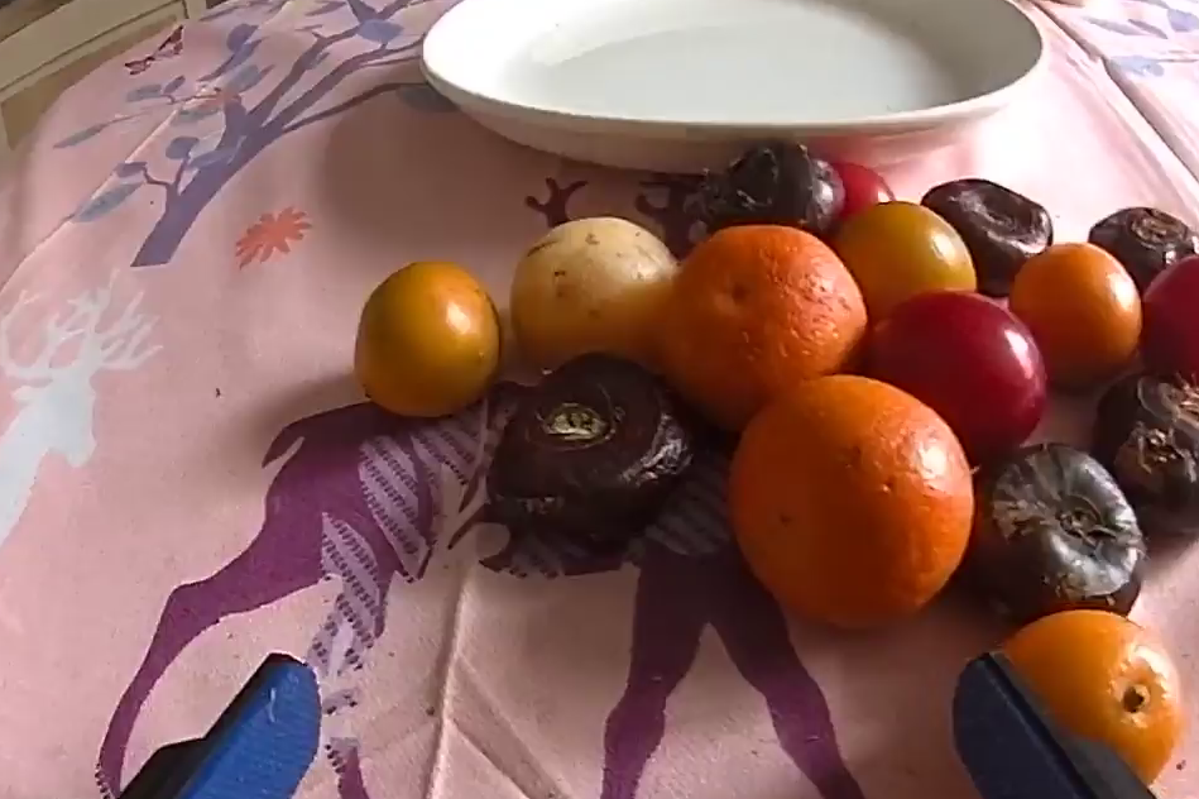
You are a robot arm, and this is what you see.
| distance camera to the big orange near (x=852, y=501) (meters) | 0.120 |
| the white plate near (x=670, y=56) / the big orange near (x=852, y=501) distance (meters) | 0.264 |
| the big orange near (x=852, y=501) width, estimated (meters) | 0.043 |
